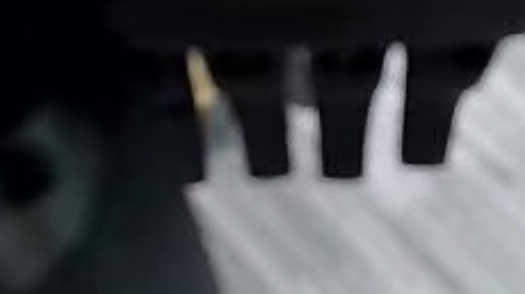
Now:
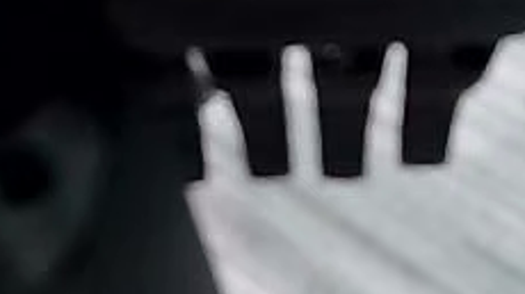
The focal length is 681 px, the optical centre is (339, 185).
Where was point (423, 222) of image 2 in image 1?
[511, 274]
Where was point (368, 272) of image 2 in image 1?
out of view
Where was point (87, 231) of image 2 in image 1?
on the gripper
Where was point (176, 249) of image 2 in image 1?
on the gripper
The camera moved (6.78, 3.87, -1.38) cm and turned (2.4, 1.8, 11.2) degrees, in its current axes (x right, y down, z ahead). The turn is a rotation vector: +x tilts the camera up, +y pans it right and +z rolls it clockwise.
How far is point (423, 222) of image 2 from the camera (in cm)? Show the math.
Same point in image 1: (511, 274)
Lens distortion: small
With the camera's turn undone = (511, 274) rotated by (-2.4, -1.8, -11.2) degrees = (506, 269)
Shift in x = 506 - 423 = 83 px
Pixels from centre = 506 - 339 = 167 px
Depth = (focal length · move right - pixels from centre · move ahead) / shift = (681 · 6.78 - 167 · (-1.38)) / 83 = (4617.18 - (-230.46)) / 83 = 4847.64 / 83 = 58.4 cm
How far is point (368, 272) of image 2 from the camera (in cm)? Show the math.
Same point in image 1: out of view, so can't triangulate
Depth ≈ 58.2 cm
